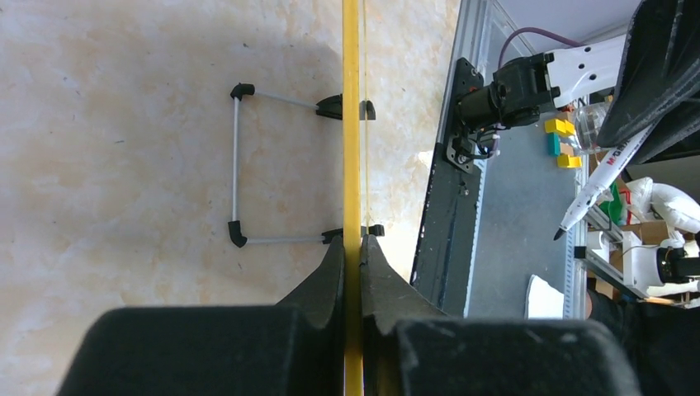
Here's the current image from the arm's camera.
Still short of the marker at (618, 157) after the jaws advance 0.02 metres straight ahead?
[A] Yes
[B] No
[A] Yes

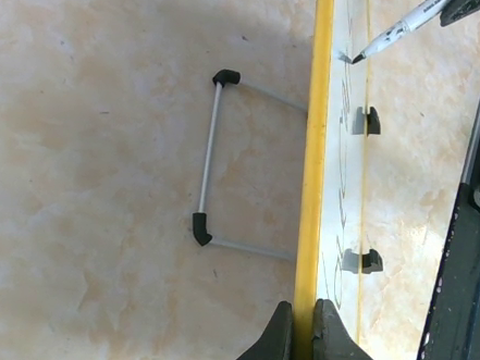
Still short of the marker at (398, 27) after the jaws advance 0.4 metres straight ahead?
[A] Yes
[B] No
[B] No

